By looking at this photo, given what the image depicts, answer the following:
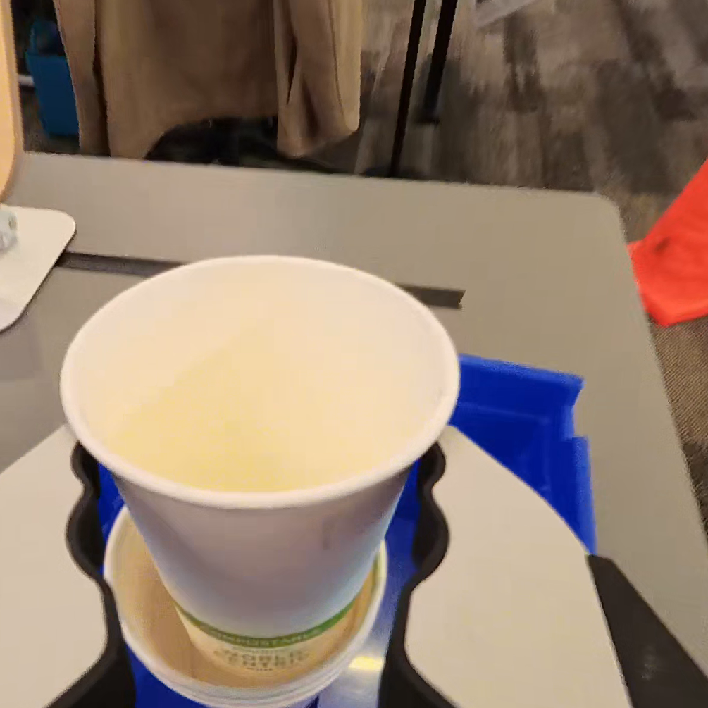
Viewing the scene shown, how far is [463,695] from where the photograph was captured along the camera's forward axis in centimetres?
6.3

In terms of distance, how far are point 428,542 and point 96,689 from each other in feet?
0.197

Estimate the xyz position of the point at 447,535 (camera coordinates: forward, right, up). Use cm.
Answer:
(9.2, 1.5, -3.0)

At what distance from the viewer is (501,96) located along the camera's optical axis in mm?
2531

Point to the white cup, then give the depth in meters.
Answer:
(259,450), 0.170 meters

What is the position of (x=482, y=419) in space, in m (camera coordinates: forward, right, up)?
(0.298, 0.062, -0.037)

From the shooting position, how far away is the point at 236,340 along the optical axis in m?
0.163

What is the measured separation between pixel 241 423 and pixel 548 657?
0.375ft

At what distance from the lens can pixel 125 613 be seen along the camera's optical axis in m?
0.149

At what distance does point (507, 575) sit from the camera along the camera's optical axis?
84mm

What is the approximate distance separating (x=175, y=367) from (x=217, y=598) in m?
0.063

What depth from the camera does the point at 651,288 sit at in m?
1.674

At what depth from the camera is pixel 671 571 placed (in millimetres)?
322

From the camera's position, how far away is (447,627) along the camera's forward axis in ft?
0.239
